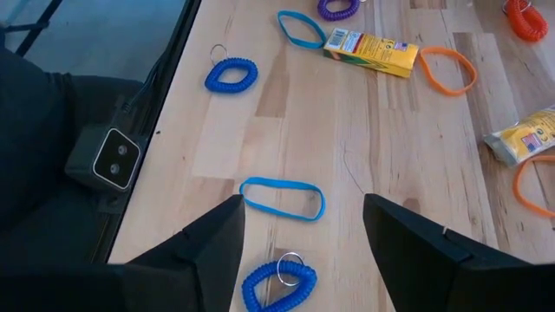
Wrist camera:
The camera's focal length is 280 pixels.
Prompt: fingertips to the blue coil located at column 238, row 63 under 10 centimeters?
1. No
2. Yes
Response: 1

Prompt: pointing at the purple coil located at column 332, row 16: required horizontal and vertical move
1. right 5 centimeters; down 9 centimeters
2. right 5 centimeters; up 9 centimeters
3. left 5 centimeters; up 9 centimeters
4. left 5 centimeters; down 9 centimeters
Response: 2

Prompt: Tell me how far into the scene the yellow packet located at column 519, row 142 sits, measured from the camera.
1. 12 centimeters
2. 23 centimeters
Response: 2

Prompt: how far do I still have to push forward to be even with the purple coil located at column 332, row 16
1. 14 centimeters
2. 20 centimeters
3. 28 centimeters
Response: 3

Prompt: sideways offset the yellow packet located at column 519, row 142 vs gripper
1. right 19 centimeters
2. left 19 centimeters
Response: 1

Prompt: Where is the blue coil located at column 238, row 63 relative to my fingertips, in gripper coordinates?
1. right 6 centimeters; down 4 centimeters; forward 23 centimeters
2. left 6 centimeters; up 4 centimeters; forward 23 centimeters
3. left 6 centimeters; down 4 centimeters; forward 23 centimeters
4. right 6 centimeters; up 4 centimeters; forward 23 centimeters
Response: 2

